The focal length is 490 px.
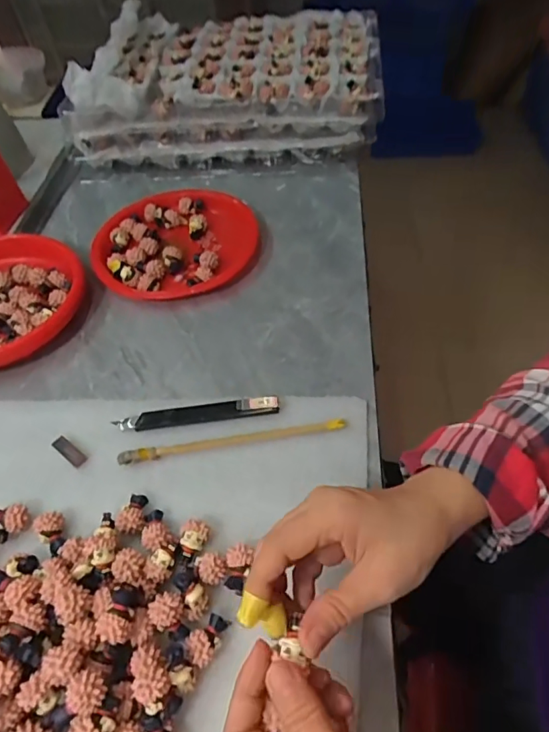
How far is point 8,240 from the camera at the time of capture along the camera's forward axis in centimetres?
55.7

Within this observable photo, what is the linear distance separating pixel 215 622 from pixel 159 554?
2.27 inches

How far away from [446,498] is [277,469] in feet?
0.467

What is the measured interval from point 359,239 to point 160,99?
13.30 inches

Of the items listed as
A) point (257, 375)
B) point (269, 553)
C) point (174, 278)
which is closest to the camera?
point (269, 553)

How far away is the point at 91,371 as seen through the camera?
1.553 ft

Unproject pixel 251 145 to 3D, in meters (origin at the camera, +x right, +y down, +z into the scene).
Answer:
(-0.032, -0.302, 0.668)

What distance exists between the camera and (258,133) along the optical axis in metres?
0.657

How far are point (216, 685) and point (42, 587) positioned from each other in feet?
0.412

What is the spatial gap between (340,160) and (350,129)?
0.135 feet

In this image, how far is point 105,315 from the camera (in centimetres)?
52.8

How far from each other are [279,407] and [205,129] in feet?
1.465

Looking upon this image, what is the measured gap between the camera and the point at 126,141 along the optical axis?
663 mm

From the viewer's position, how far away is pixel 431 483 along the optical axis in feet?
0.976

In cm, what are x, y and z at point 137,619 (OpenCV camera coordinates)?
(-8.5, 15.6, 30.2)

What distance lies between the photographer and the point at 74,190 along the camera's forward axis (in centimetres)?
69.1

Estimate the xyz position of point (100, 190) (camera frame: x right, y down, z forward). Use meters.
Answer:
(-0.247, -0.249, 0.694)

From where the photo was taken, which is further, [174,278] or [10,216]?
[10,216]

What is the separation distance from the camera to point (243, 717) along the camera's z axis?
9.22 inches

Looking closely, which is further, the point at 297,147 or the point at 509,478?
the point at 297,147

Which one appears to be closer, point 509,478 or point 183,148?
point 509,478

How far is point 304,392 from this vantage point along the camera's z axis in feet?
1.406

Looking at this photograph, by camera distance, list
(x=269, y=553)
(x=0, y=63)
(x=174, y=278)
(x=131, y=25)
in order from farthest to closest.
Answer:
1. (x=0, y=63)
2. (x=131, y=25)
3. (x=174, y=278)
4. (x=269, y=553)
